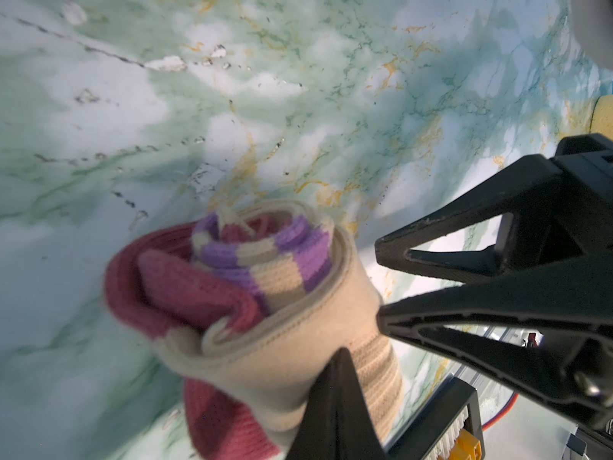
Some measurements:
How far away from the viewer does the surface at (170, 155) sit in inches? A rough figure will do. 4
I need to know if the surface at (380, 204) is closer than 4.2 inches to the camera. No
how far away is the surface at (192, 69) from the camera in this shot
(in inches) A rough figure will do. 3
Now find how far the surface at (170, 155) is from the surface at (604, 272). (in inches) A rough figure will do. 5
